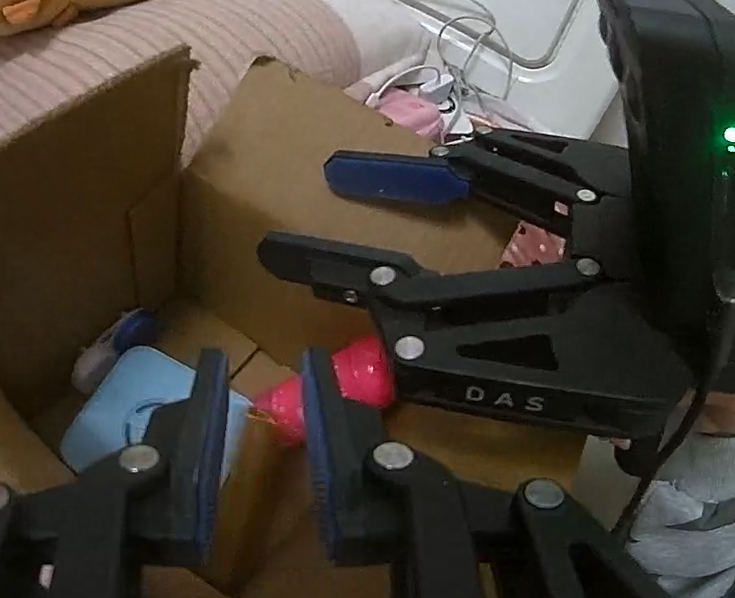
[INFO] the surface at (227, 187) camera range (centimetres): 22
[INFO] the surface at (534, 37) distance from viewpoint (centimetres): 50
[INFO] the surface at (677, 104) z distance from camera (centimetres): 8
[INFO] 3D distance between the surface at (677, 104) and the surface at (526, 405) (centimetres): 8
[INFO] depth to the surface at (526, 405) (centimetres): 12
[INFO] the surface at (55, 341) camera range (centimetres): 21
